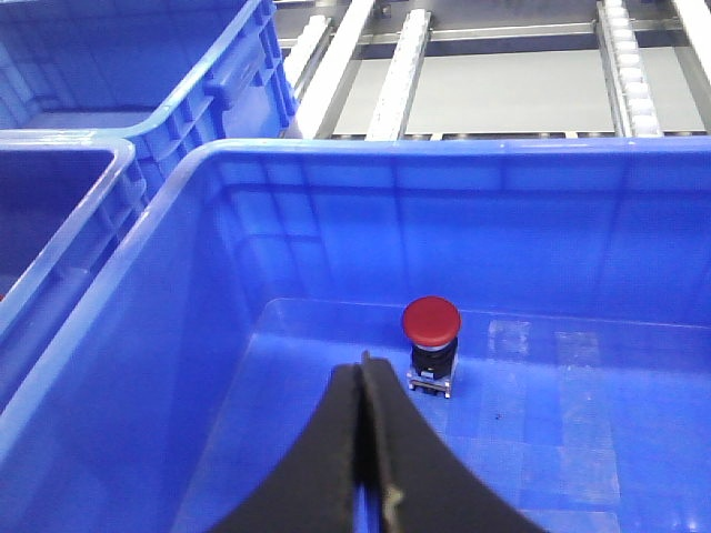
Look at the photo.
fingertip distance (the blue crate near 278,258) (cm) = 33.0
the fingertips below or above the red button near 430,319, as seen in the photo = below
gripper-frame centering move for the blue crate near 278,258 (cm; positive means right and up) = (-6.2, -8.6)
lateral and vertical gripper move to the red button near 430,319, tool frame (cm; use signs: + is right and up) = (4.9, -9.2)
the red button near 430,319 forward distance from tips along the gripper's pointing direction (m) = 0.217
